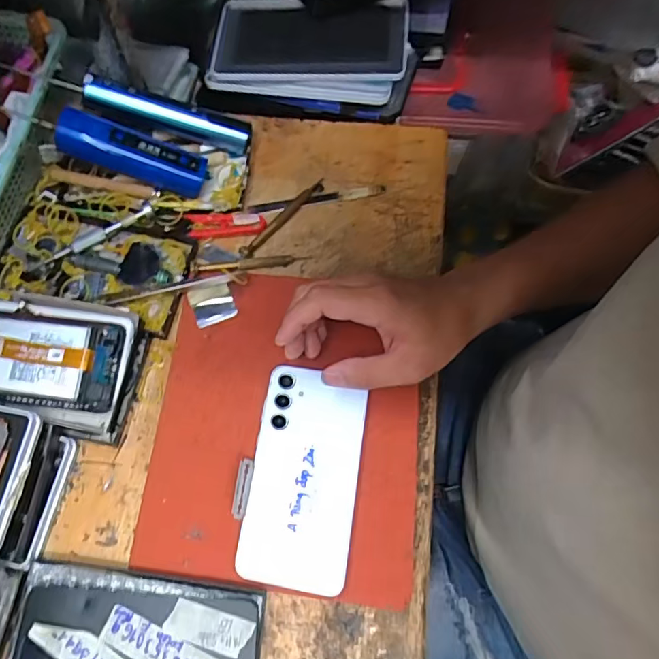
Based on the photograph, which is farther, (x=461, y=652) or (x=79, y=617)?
(x=461, y=652)

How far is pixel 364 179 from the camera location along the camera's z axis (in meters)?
0.490

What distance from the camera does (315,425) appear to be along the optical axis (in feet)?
1.270

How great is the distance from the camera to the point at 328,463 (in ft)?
1.237

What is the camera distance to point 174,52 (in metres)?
0.614

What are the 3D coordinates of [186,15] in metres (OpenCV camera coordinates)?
(-0.201, -0.426, 0.702)

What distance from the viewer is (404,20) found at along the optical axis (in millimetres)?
505

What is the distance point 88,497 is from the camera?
0.366 meters

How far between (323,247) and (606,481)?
275 mm

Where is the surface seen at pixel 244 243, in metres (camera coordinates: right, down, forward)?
(-0.080, -0.076, 0.458)

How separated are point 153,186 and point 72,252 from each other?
3.72 inches

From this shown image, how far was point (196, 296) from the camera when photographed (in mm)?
429

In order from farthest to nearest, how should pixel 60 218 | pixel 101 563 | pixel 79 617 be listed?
pixel 60 218 → pixel 101 563 → pixel 79 617

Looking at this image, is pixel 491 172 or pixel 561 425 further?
pixel 491 172

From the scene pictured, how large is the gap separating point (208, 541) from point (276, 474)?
69 millimetres

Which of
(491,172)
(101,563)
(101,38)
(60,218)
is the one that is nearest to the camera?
(101,563)

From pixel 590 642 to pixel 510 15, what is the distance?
609 mm

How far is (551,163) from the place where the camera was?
65.4 centimetres

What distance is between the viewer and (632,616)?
29.1 centimetres

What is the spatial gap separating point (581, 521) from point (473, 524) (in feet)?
0.498

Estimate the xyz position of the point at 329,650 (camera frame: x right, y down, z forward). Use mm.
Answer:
(-3, 220, 339)

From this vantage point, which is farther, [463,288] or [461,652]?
[461,652]

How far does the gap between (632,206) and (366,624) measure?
1.121ft
